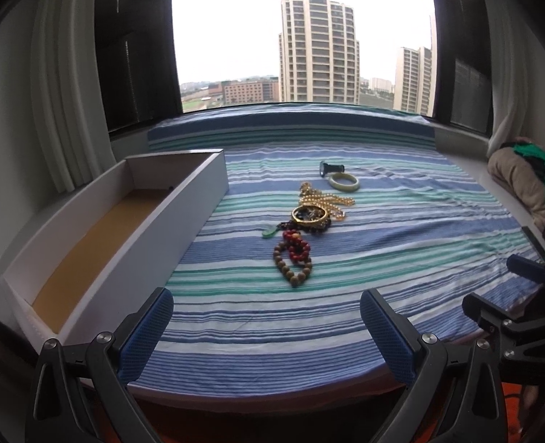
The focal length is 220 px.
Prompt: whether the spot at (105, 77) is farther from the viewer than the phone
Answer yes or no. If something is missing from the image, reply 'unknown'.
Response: unknown

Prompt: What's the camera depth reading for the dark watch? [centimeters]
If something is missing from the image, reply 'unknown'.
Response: 54.5 centimetres

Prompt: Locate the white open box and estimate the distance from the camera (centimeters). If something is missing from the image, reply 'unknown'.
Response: (199, 200), 38.4 centimetres

